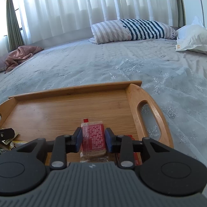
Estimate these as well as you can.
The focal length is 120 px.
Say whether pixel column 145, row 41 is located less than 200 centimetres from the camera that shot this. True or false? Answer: true
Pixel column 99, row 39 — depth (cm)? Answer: around 90.0 centimetres
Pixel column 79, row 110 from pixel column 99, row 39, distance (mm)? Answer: around 867 millimetres
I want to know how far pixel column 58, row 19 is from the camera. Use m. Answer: around 1.162 metres
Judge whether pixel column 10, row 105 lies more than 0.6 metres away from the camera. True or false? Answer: false
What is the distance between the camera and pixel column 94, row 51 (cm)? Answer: around 69.9 centimetres
